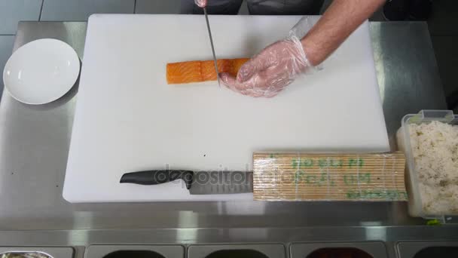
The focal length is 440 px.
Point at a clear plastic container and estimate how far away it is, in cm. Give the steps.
Pixel: (410, 158)
Edge pixels: (414, 216), (423, 110)
Apparent size = sqrt((423 - 414)^2 + (216 - 110)^2) = 106 px
Physical size: about 19.3 cm
Distance = focal length * physical size / apparent size = 440 * 19.3 / 106 = 80.1 cm
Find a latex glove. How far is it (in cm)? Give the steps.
Pixel: (273, 65)
Edge pixels: (235, 90), (312, 26)
Apparent size = sqrt((312 - 235)^2 + (90 - 26)^2) = 100 px
Physical size: about 18.9 cm
Distance = focal length * physical size / apparent size = 440 * 18.9 / 100 = 83.2 cm
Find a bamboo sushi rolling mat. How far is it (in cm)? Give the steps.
Pixel: (328, 176)
Edge pixels: (253, 176), (402, 177)
Apparent size = sqrt((402 - 253)^2 + (177 - 176)^2) = 149 px
Physical size: about 26.6 cm
Distance = focal length * physical size / apparent size = 440 * 26.6 / 149 = 78.6 cm
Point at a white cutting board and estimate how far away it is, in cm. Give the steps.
Pixel: (206, 109)
Edge pixels: (74, 118), (377, 89)
Apparent size = sqrt((377 - 74)^2 + (118 - 89)^2) = 304 px
Physical size: about 60.0 cm
Distance = focal length * physical size / apparent size = 440 * 60.0 / 304 = 86.8 cm
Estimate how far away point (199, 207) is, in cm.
82.3
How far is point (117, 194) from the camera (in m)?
0.814
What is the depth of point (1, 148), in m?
0.862
